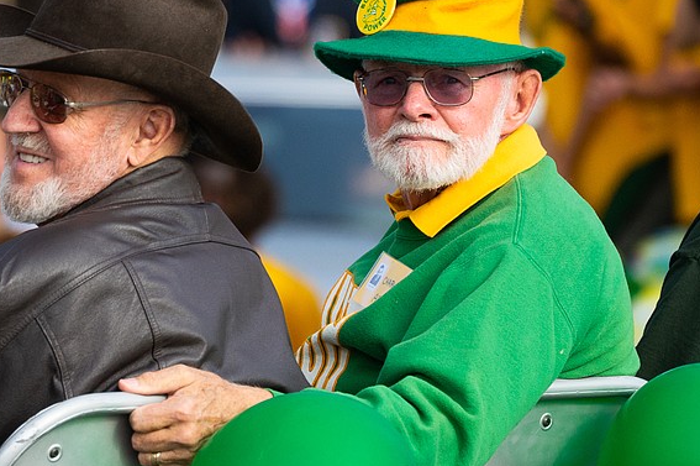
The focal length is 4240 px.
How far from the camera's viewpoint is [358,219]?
15746 mm

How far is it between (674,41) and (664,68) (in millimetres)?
197

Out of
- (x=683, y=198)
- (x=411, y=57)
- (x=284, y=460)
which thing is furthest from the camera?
(x=683, y=198)

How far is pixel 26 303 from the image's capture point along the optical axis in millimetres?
6821

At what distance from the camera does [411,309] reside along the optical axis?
737cm

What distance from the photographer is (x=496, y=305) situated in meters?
6.82

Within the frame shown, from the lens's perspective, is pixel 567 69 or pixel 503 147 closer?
pixel 503 147

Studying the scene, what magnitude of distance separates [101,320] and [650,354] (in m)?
1.15

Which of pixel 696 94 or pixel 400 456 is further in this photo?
pixel 696 94

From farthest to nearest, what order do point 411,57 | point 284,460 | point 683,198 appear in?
1. point 683,198
2. point 411,57
3. point 284,460

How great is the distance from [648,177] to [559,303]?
29.2 ft

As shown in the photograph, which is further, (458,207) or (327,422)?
(458,207)

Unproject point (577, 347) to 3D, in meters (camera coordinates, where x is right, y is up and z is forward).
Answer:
(0.39, -0.20, 7.29)

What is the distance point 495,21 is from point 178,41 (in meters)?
0.58

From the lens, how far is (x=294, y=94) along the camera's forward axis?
53.1ft

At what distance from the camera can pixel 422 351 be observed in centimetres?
671

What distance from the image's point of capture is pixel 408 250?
777cm

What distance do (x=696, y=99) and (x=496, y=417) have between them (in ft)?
29.3

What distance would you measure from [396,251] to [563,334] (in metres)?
0.89

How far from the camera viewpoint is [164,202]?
7356 mm

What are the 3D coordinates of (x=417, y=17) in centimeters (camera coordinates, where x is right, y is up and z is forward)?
(12, 39, 769)

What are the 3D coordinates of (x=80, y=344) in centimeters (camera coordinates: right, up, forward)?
(-43, -18, 683)

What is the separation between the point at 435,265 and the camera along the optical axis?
24.1 ft
